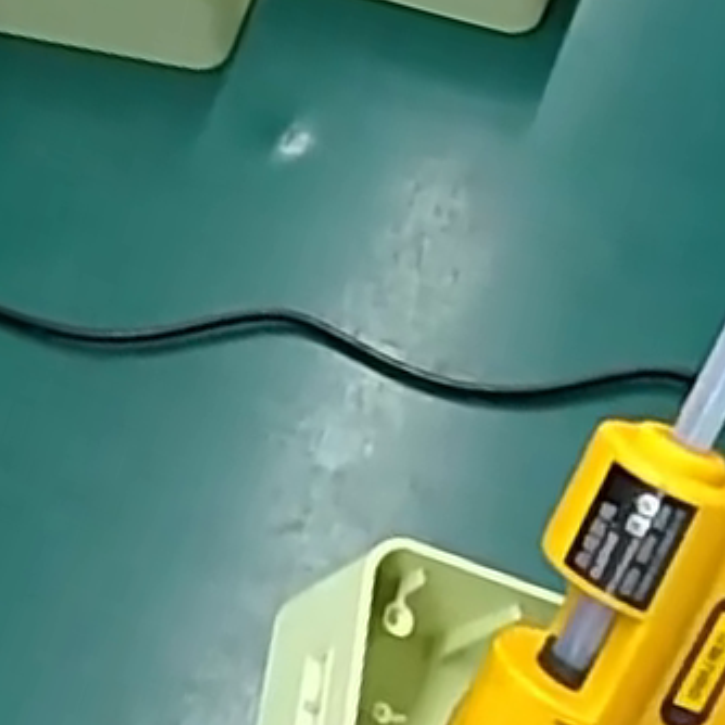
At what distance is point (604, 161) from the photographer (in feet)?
1.60

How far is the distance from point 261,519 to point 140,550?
1.43 inches

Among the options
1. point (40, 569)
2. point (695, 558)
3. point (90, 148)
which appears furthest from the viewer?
point (90, 148)

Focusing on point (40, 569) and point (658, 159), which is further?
point (658, 159)

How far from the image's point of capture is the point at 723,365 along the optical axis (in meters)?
0.27

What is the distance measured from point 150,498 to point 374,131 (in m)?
0.15

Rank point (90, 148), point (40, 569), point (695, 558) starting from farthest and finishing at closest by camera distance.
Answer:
point (90, 148) → point (40, 569) → point (695, 558)

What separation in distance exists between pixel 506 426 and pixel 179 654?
117 mm

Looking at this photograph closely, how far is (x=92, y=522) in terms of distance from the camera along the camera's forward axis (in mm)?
419

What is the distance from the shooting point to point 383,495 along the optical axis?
0.43m

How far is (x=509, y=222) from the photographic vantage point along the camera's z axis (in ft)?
1.55

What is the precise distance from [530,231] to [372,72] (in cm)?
8.5

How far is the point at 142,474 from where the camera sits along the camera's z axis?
1.400 ft

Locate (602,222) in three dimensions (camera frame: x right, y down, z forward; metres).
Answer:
(0.079, -0.047, 0.475)

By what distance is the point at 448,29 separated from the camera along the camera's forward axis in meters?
0.51

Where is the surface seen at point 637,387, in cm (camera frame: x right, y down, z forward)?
(8.2, 0.7, 43.9)

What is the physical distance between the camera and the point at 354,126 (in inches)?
19.34

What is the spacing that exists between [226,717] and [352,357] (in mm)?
114

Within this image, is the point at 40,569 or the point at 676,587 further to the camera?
the point at 40,569

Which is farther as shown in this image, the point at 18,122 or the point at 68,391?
the point at 18,122

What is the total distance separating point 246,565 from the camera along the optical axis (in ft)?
1.37

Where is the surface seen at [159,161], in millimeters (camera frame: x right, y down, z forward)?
(-70, -69, 484)

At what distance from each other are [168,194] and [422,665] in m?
0.19
